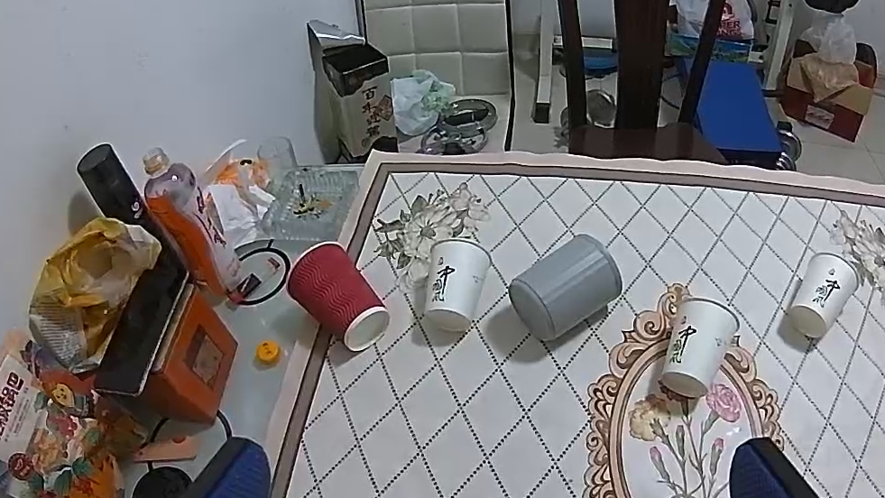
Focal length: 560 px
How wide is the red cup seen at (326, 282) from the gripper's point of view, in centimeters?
approximately 7.3 centimetres
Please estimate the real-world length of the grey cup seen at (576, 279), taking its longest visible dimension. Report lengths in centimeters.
approximately 11.9 centimetres
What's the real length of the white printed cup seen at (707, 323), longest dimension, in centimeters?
approximately 10.7 centimetres
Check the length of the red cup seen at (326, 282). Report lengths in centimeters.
approximately 13.0 centimetres
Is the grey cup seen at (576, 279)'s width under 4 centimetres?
no
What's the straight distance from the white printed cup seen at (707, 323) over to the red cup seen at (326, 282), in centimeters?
approximately 41.8 centimetres
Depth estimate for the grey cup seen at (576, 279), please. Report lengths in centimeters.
approximately 58.6 centimetres
